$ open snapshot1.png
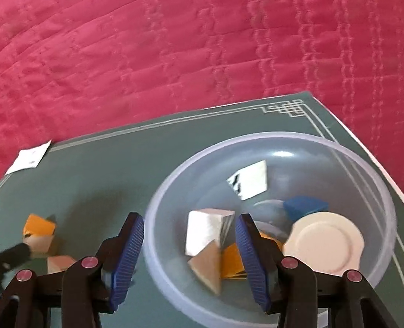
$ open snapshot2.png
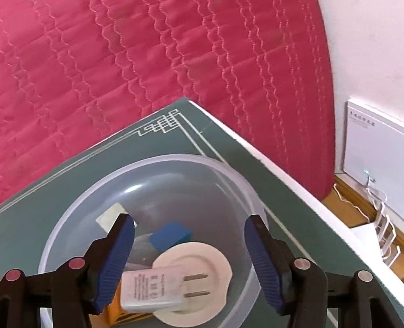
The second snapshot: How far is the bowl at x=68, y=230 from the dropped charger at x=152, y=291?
15.0 cm.

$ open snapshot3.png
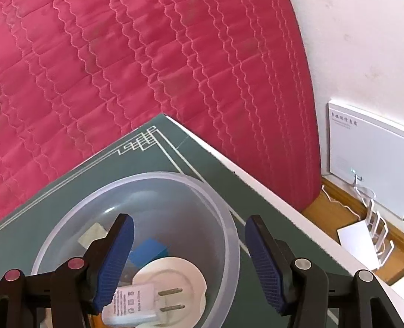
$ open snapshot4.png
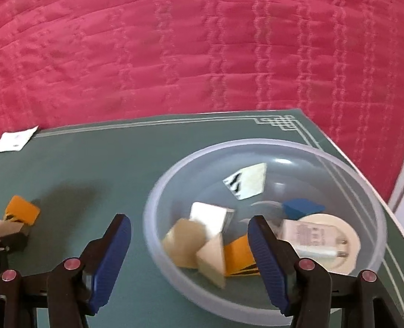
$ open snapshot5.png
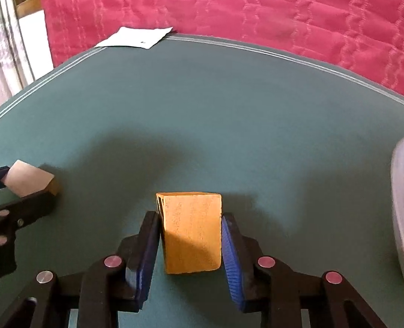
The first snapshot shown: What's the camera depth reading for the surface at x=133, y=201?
27.7 cm.

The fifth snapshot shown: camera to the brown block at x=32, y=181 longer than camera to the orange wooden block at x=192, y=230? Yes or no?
Yes.

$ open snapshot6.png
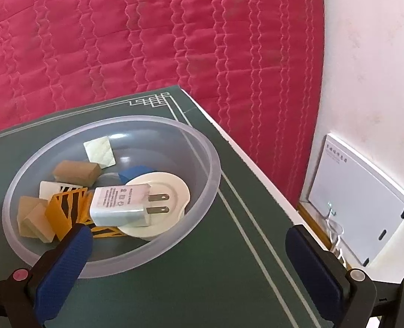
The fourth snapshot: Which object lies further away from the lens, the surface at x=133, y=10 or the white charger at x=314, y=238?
The surface at x=133, y=10.

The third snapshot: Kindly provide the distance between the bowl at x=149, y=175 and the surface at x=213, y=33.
38.1 cm.

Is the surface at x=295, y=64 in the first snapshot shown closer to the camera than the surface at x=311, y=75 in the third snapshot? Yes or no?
Yes.

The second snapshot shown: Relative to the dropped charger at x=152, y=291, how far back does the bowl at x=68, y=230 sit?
9.3 cm.

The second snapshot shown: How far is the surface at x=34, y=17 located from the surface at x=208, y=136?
39.8 cm.

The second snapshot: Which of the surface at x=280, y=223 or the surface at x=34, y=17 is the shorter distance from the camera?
The surface at x=280, y=223.

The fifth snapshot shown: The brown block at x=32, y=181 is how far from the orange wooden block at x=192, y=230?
12.9 cm.

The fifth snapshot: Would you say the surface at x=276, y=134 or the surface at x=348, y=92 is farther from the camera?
The surface at x=348, y=92.

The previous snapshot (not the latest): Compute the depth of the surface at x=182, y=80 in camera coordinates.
28.0 cm.

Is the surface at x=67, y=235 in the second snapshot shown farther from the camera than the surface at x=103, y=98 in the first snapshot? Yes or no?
No.

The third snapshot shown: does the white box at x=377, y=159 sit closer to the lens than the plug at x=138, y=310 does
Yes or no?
No.

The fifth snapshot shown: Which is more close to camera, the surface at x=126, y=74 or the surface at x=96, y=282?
The surface at x=96, y=282.

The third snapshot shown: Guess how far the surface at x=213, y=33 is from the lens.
45.9 cm.

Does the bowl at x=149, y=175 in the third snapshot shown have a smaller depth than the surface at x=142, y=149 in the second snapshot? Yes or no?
Yes.

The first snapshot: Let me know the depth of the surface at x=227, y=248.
18.0 cm.

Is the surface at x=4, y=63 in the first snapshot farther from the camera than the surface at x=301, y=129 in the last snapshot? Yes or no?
No.

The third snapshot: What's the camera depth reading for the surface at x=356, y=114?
58.4 cm.

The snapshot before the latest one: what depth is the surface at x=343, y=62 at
33.9 cm.

